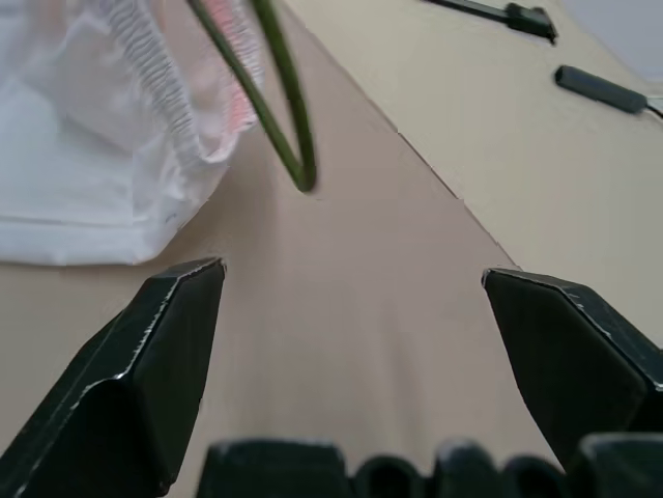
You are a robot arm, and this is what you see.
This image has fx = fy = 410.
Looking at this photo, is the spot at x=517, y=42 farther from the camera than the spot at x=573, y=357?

Yes.

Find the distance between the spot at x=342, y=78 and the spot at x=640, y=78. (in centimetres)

Looks like 49.0 cm.

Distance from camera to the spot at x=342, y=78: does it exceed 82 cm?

No.

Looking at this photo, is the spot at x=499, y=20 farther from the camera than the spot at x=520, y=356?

Yes.

